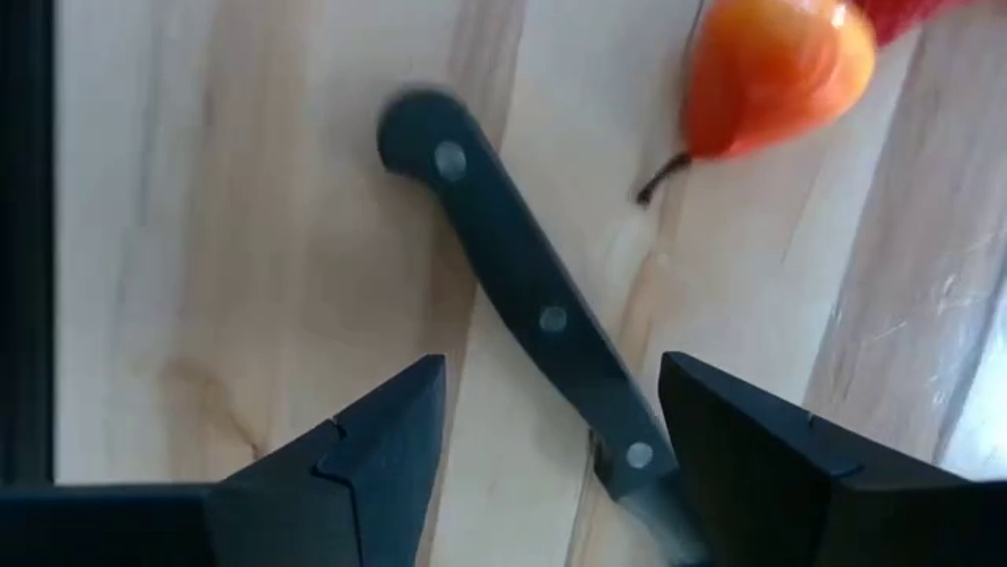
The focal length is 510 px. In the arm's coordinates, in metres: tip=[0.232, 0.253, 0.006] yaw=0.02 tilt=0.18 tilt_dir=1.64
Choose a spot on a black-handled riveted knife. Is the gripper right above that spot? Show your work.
Black-handled riveted knife: pixel (527, 322)
Spot straight below the gripper: (563, 368)
Gap right in the picture ≈ -0.008 m
Gap up in the picture ≈ 0.011 m
Picture right, in the arm's axes = (cos(yaw), sin(yaw)) = (cos(0.02), sin(0.02)) = (1.000, 0.020)
Picture up, in the arm's axes = (-sin(yaw), cos(yaw)) = (-0.020, 1.000)
Move = gap right × picture right + gap up × picture up = -0.008 × (1.000, 0.020) + 0.011 × (-0.020, 1.000) = (-0.008, 0.011) m
Target = tip + move = (0.232, 0.253) + (-0.008, 0.011) = (0.224, 0.264) m
Distance to move = √((-0.008)² + 0.011²) = 0.014 m
Lined up (within 0.02 m)? 0.014 < 0.02, so yes
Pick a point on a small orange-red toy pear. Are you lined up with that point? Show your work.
Small orange-red toy pear: pixel (773, 71)
Spot straight below the gripper: (563, 368)
Gap right in the picture ≈ 0.034 m
Gap up in the picture ≈ 0.058 m
Picture right, in the arm's axes = (cos(yaw), sin(yaw)) = (cos(0.02), sin(0.02)) = (1.000, 0.020)
Picture up, in the arm's axes = (-sin(yaw), cos(yaw)) = (-0.020, 1.000)
Move = gap right × picture right + gap up × picture up = 0.034 × (1.000, 0.020) + 0.058 × (-0.020, 1.000) = (0.033, 0.059) m
Target = tip + move = (0.232, 0.253) + (0.033, 0.059) = (0.265, 0.312) m
Distance to move = √(0.033² + 0.059²) = 0.068 m
Lined up (within 0.02 m)? 0.068 ≥ 0.02, so no
